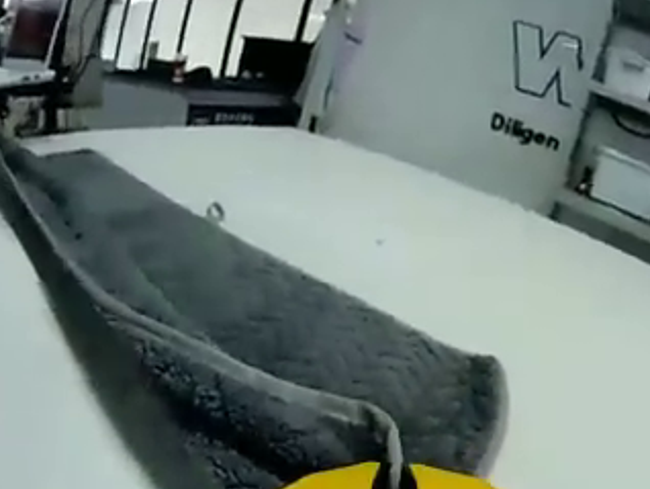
Weighing the point at (45, 471) against the point at (295, 156) for camera distance, the nearer is the point at (45, 471).
Weighing the point at (342, 25) against the point at (646, 89) for camera distance, the nearer is the point at (646, 89).
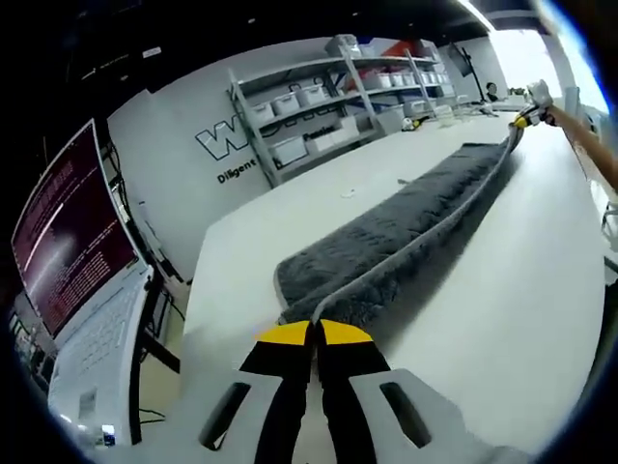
Weighing the point at (361, 92) against the point at (352, 181) for camera distance, the nearer is the point at (352, 181).
Weighing the point at (407, 111) against the point at (364, 324) for camera distance, the nearer is the point at (364, 324).
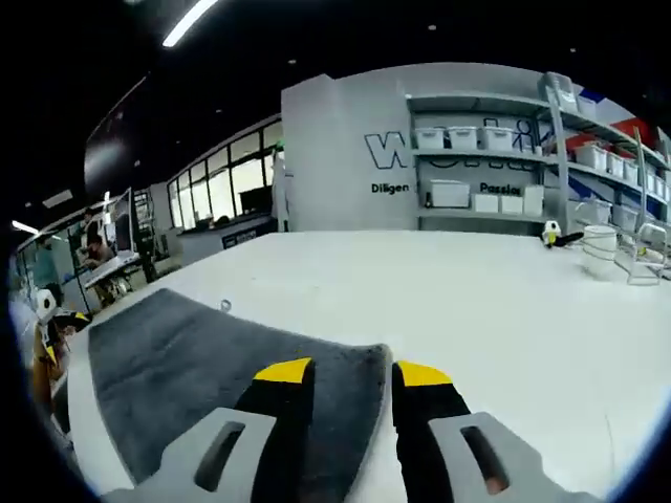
Weighing the point at (353, 199) against the point at (534, 202) for camera distance, the nearer is the point at (534, 202).
Weighing the point at (200, 355) against the point at (354, 136) for camera distance, the nearer is the point at (200, 355).
